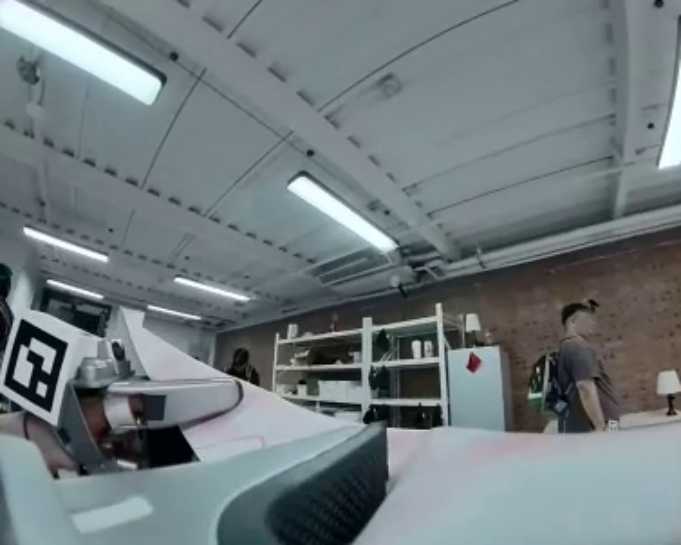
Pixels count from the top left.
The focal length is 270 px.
What depth would a depth sensor at the camera report for the point at (553, 177)? 1.85 meters
What's the depth of the point at (215, 291) in this frame? 4.30 meters
Please estimate how far the point at (550, 136) lies from the point at (338, 372). 3.65 meters
Compare the depth of the point at (521, 203) and the point at (326, 401). Which is farther? The point at (326, 401)
how far is the point at (215, 291) from the point at (521, 203) in real life 4.34 meters
Looking at this photo, what's the depth of the point at (409, 302)? 3.62 meters
what depth is the point at (550, 136) at 1.53 meters
